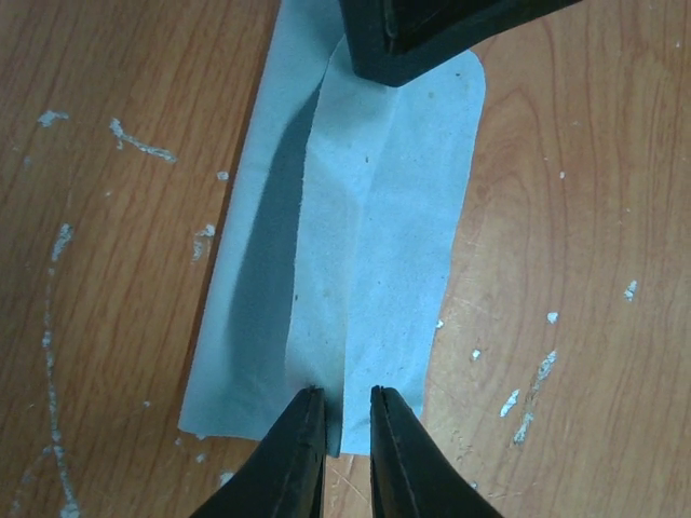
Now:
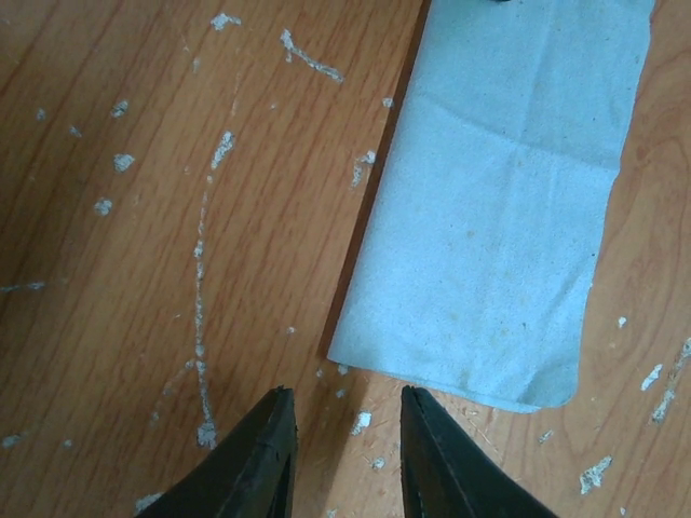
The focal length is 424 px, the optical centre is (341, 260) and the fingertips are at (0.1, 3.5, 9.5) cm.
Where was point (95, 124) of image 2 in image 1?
out of view
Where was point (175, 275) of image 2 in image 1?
[25, 367]
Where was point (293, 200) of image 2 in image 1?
[136, 280]
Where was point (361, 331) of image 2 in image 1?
[208, 398]
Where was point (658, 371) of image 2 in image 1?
[515, 397]
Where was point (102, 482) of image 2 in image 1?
out of view
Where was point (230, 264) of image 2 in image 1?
[79, 350]
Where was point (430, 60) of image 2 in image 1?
[258, 131]
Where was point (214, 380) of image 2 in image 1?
[73, 462]
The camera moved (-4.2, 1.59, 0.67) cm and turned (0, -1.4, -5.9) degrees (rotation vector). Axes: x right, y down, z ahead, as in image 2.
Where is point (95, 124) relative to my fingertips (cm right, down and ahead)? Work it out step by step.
Match in image 1: out of view, so can't triangulate
Estimated depth ≈ 10.5 cm
Right of the camera = (x − centre x) × depth ÷ focal length = (95 − 341) × 10.5 ÷ 424 = -6.1 cm
Down from the camera = (y − centre y) × depth ÷ focal length = (124 − 260) × 10.5 ÷ 424 = -3.4 cm
Offset = (right, down, depth) − fingertips = (-6.1, -3.4, 10.5) − (0.1, 3.5, 9.5) = (-6.2, -6.9, 1.0) cm
Between the fingers? no
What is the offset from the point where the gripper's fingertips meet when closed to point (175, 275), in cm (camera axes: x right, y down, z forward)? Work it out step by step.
Match in image 1: (25, 367)
Lens distortion: small
Without the rotation = (25, 367) rotated by (0, 1.4, 5.9) degrees = (32, 333)
Disparity in x = 32 − 175 = -143 px
Pixels from centre = 32 − 341 = -309 px
Depth = (focal length × move right − pixels from centre × move ahead) ÷ disparity = (424 × (-4.2) − (-309) × 0.67) ÷ (-143) = (-1780.8 − (-207.03)) ÷ (-143) = -1573.77 ÷ (-143) = 11.0 cm
Right of the camera = (x − centre x) × depth ÷ focal length = (175 − 341) × 11.0 ÷ 424 = -4.3 cm
Down from the camera = (y − centre y) × depth ÷ focal length = (275 − 260) × 11.0 ÷ 424 = 0.4 cm
Offset = (right, down, depth) − fingertips = (-4.3, 0.4, 11.0) − (0.1, 3.5, 9.5) = (-4.4, -3.1, 1.5) cm
Between the fingers? no
